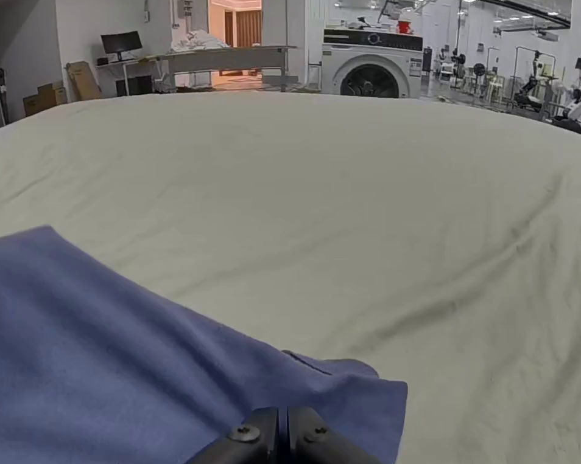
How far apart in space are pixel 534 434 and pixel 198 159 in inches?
15.89

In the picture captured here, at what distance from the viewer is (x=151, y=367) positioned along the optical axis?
0.348 ft

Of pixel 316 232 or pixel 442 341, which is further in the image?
pixel 316 232

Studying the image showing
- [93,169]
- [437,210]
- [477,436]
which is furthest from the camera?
[93,169]

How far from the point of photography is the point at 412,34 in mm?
1747

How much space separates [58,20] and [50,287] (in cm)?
620.6

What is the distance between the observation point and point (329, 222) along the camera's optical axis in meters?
0.262

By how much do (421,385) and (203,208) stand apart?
21.7cm

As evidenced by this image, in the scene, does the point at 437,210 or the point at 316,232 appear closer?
the point at 316,232

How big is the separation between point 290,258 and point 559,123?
5121mm

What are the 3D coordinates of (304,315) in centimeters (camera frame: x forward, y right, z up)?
(17.6, 0.8, -4.3)

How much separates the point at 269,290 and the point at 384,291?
6.6 centimetres

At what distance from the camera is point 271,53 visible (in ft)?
6.282

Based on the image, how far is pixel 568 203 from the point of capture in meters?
0.312

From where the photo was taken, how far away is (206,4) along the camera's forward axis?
6029 mm

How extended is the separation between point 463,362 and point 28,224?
1.183 feet

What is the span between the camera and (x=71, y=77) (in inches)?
177.54

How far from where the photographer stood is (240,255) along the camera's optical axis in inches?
8.80

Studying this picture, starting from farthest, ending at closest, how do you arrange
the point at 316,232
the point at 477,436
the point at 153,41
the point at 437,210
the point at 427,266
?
the point at 153,41 > the point at 437,210 > the point at 316,232 > the point at 427,266 > the point at 477,436

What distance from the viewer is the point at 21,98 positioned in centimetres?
461.9

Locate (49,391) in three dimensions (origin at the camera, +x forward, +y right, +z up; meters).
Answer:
(0.095, -0.087, -0.055)

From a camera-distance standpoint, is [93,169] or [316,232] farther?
[93,169]

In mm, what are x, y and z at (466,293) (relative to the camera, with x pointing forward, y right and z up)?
(190, 106, -36)
